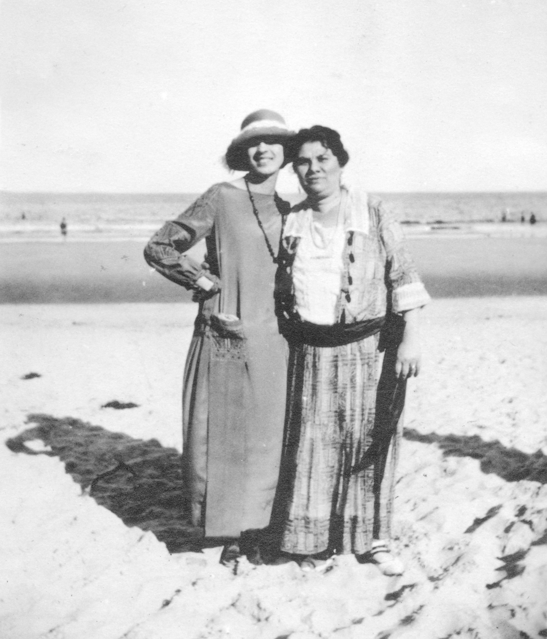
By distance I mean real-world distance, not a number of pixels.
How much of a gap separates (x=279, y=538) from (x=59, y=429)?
264 cm

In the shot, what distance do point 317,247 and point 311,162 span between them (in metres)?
0.36

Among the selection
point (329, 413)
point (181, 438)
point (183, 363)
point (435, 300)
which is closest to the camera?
point (329, 413)

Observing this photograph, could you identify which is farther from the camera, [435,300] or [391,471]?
[435,300]

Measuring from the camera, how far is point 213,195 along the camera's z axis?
288cm

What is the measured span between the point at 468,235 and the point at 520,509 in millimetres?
20987

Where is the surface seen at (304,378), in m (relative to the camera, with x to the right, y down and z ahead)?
(0.14, 0.27, 2.86)

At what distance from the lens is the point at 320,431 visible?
2873 millimetres

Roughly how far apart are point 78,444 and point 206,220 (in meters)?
2.68

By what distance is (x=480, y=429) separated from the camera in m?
4.86

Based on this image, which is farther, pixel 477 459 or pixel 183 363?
pixel 183 363

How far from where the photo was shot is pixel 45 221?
3012cm

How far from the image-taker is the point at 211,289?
9.32 ft

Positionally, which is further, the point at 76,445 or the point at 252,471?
the point at 76,445

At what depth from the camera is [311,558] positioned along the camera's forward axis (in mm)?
3105

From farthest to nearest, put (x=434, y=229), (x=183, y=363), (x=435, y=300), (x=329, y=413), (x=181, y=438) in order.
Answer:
1. (x=434, y=229)
2. (x=435, y=300)
3. (x=183, y=363)
4. (x=181, y=438)
5. (x=329, y=413)

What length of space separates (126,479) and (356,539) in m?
1.90

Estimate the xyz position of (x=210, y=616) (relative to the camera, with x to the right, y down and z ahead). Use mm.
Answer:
(-274, 1302, 2758)

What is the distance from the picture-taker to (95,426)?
17.0ft

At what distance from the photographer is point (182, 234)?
284cm

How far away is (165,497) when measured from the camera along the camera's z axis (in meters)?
4.04

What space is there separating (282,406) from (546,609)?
1360 mm

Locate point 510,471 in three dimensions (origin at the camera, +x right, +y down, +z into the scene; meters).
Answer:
(1.51, 0.97, 4.02)
